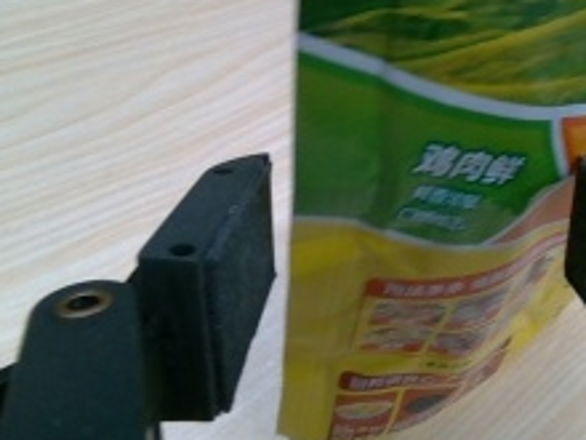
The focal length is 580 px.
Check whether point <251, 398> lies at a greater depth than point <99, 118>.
No
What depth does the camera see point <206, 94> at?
Approximately 0.293 metres
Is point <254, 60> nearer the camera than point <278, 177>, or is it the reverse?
Point <278, 177>
